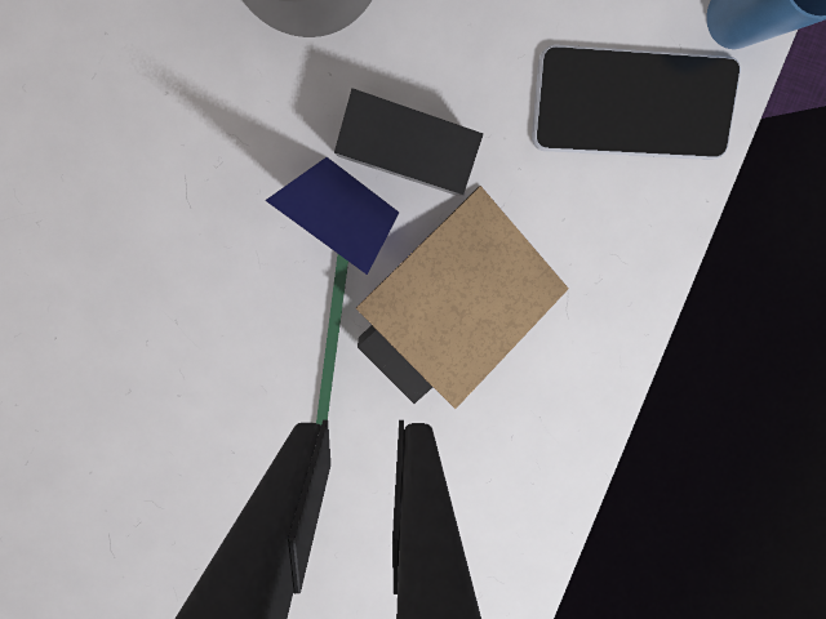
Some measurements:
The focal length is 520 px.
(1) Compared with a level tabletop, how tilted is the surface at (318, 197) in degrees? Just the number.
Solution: 72
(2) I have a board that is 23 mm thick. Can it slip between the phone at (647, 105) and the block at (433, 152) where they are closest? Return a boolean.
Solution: true
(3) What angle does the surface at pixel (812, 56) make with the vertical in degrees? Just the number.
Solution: 90
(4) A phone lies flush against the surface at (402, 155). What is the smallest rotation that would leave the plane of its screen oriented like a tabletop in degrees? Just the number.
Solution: 0
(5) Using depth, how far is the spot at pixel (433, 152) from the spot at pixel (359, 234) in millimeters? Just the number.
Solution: 82
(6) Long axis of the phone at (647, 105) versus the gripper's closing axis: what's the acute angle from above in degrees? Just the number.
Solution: 2
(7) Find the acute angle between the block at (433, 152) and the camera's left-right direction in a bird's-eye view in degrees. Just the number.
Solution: 18
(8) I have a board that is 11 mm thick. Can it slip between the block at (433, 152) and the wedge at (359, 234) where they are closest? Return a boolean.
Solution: false
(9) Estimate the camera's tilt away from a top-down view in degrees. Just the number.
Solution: 13
